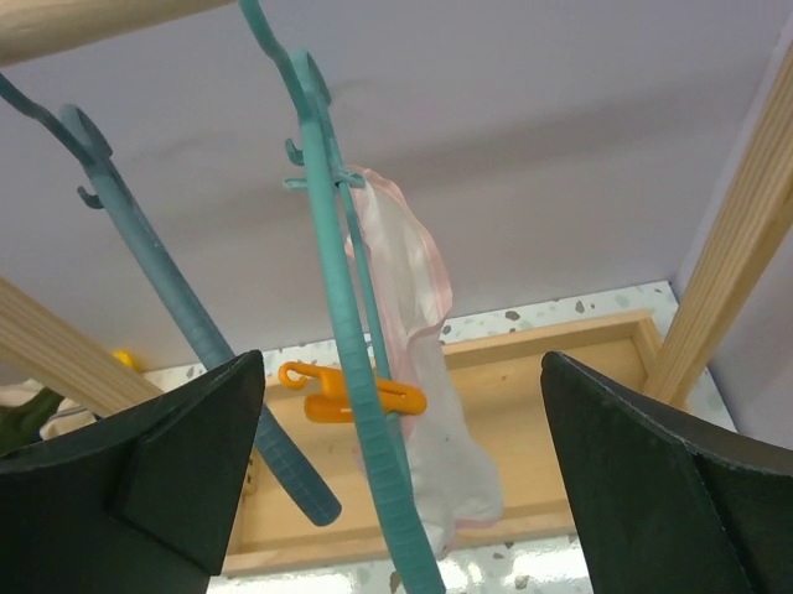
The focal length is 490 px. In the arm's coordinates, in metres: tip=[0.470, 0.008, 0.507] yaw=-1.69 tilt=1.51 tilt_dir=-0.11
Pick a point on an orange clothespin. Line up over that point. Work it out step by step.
Orange clothespin: pixel (326, 407)
Going straight down, the gripper lands at: (465, 503)
Error right in the picture ≈ -0.049 m
Error up in the picture ≈ 0.018 m
Picture right, in the arm's axes = (cos(yaw), sin(yaw)) = (cos(-1.69), sin(-1.69)) = (-0.119, -0.993)
Picture up, in the arm's axes = (-sin(yaw), cos(yaw)) = (0.993, -0.119)
Move = error right × picture right + error up × picture up = -0.049 × (-0.119, -0.993) + 0.018 × (0.993, -0.119) = (0.024, 0.047) m
Goal = tip + move = (0.470, 0.008) + (0.024, 0.047) = (0.494, 0.055) m
Distance to move = √(0.024² + 0.047²) = 0.053 m
Already lined up (within 0.02 m)? 0.053 ≥ 0.02, so no
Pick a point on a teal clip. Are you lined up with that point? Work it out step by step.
Teal clip: pixel (328, 178)
Going straight down, the gripper lands at: (465, 503)
Error right in the picture ≈ -0.031 m
Error up in the picture ≈ 0.088 m
Picture right, in the arm's axes = (cos(yaw), sin(yaw)) = (cos(-1.69), sin(-1.69)) = (-0.119, -0.993)
Picture up, in the arm's axes = (-sin(yaw), cos(yaw)) = (0.993, -0.119)
Move = error right × picture right + error up × picture up = -0.031 × (-0.119, -0.993) + 0.088 × (0.993, -0.119) = (0.091, 0.020) m
Goal = tip + move = (0.470, 0.008) + (0.091, 0.020) = (0.561, 0.028) m
Distance to move = √(0.091² + 0.020²) = 0.093 m
Lined up (within 0.02 m)? 0.093 ≥ 0.02, so no
